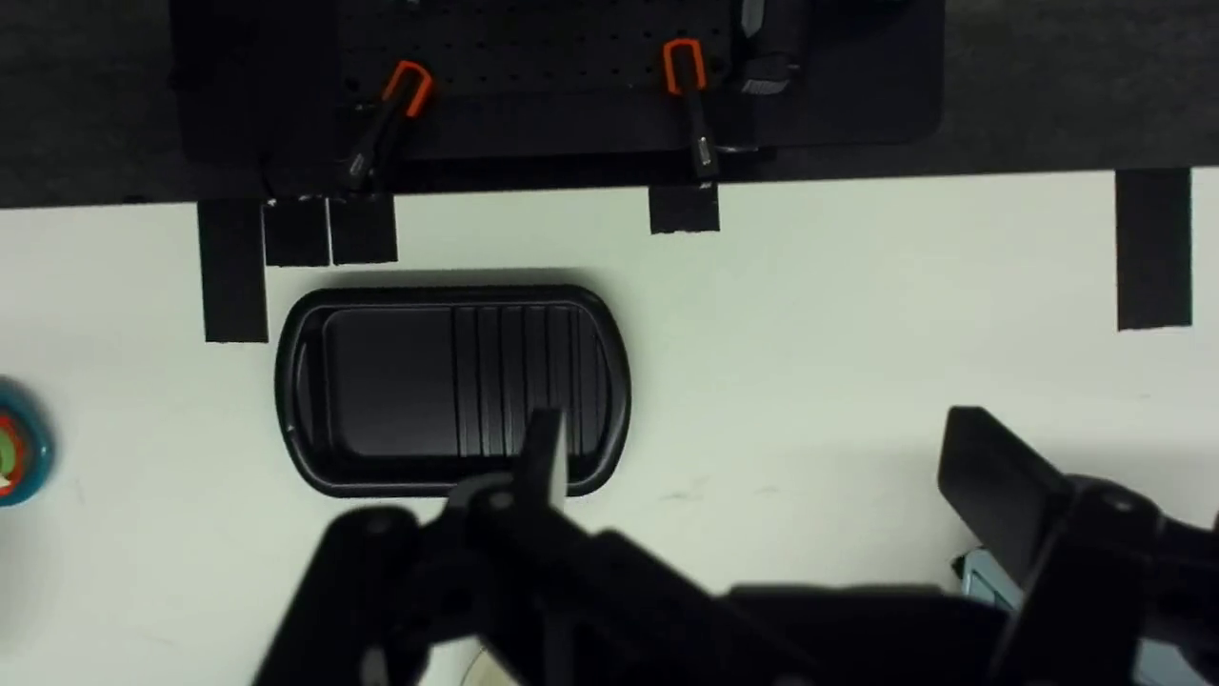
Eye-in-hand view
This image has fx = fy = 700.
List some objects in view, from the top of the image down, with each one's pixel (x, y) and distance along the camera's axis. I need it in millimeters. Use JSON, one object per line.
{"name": "orange black clamp", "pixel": [685, 69], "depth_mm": 516}
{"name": "orange black clamp", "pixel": [405, 95], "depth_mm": 532}
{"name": "black rectangular tray", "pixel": [380, 392], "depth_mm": 536}
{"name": "light blue plastic object", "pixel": [20, 411], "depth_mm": 546}

